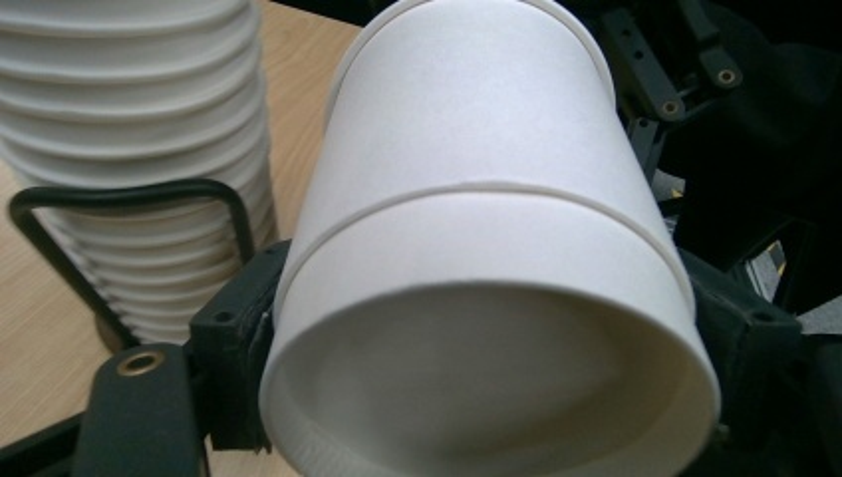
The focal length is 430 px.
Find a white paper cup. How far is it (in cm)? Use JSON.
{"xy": [451, 189], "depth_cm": 6.0}
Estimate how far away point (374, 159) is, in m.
0.069
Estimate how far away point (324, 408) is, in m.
0.082
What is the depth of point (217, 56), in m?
0.128
